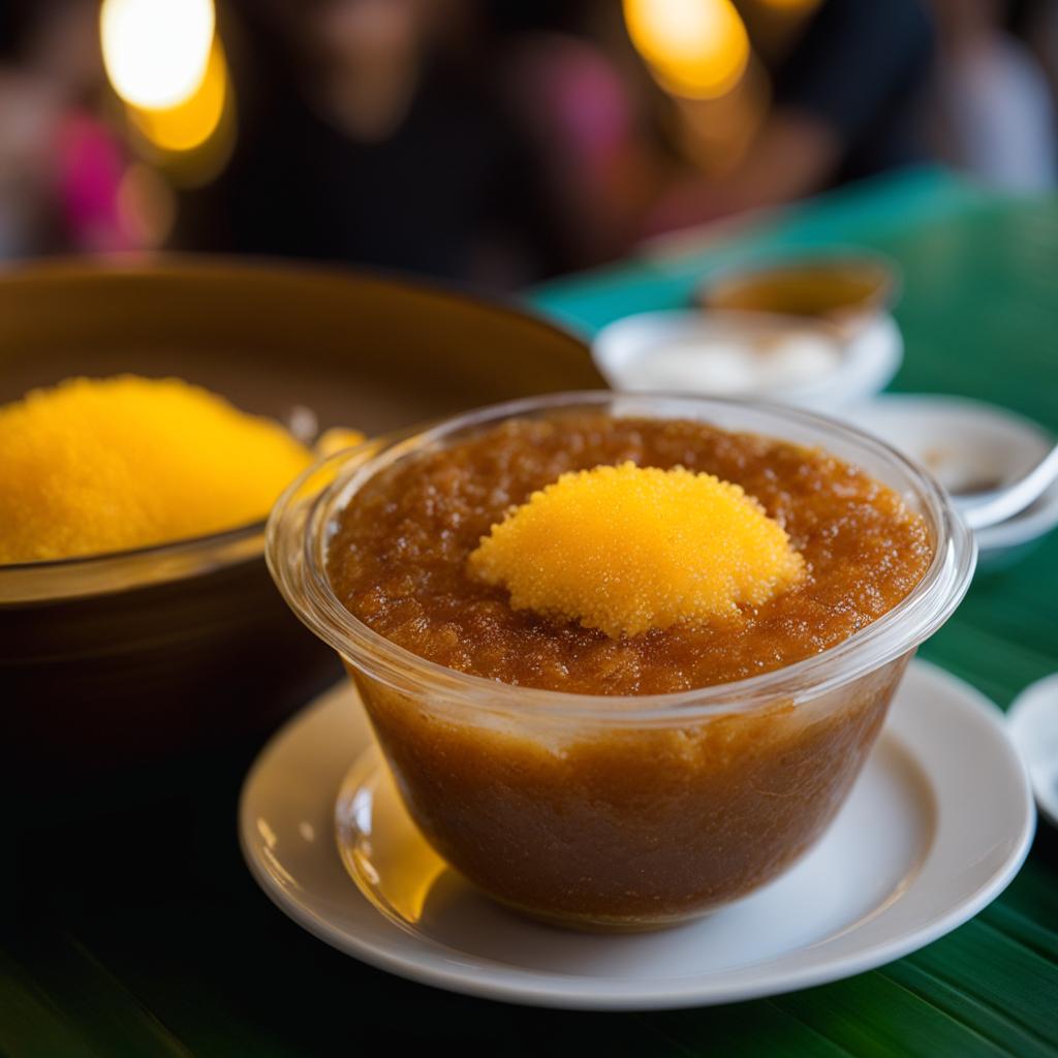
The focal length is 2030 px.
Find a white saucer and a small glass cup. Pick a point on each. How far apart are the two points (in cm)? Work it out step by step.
White saucer: at (747, 948), depth ≈ 34.9 cm
Small glass cup: at (621, 757), depth ≈ 33.1 cm
Gap across the image ≈ 4.1 cm
Depth gap = 34.9 - 33.1 = 1.8 cm
Total distance = √(gap across the image² + depth gap²) = √(4.1² + 1.8²) = 4.5 cm
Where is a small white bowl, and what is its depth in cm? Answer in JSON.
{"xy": [748, 355], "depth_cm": 64.1}
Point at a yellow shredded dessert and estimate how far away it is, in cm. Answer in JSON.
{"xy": [636, 552], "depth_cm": 34.3}
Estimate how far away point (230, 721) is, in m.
0.399
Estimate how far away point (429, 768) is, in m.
0.351
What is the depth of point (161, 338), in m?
0.541
